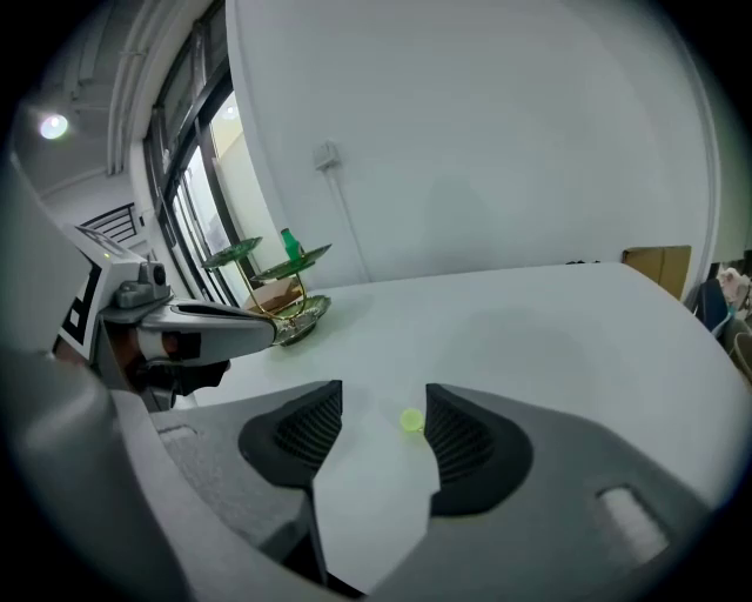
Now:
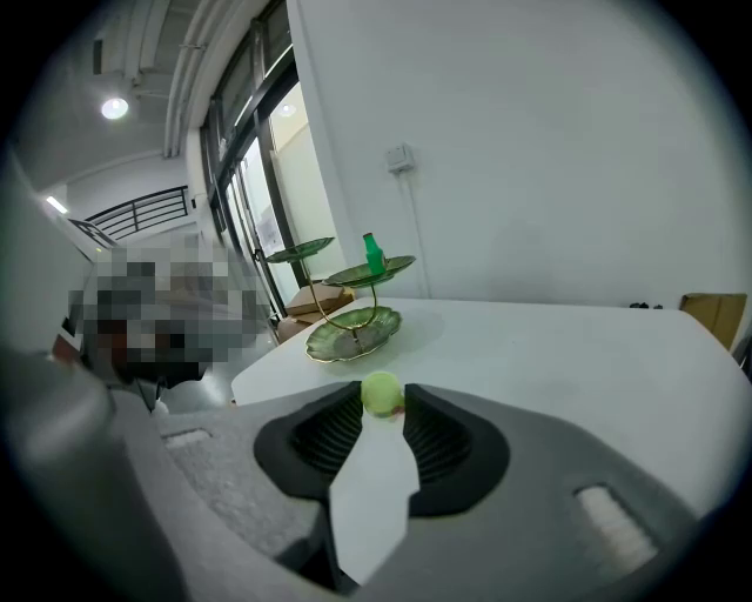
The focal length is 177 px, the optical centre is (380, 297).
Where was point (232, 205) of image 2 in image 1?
[179, 217]
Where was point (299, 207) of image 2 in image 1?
[244, 212]
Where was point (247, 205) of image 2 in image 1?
[194, 215]
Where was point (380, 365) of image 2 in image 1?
[313, 346]
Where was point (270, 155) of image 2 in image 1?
[213, 163]
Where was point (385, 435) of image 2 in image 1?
hidden
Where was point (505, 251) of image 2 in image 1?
[429, 229]
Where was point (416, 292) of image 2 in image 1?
[356, 278]
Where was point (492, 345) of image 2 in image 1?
[410, 313]
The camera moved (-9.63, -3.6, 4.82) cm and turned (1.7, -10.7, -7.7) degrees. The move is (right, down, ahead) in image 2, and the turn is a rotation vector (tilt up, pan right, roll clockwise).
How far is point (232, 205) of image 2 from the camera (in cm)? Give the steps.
Match in image 1: (179, 217)
Lens distortion: too large to triangulate
Estimated depth: about 201.3 cm
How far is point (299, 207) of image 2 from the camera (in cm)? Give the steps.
Match in image 1: (244, 212)
Lens distortion: too large to triangulate
Estimated depth: about 133.8 cm
